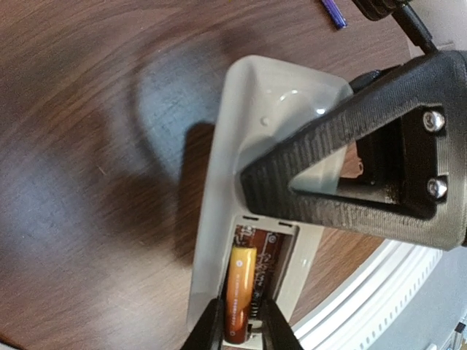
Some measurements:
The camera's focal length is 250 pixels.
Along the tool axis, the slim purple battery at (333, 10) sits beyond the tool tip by 16 centimeters.
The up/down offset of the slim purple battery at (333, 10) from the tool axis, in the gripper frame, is 16 centimeters up.
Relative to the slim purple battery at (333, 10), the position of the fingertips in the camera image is lower.
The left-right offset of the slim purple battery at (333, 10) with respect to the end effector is 8 centimeters to the right.
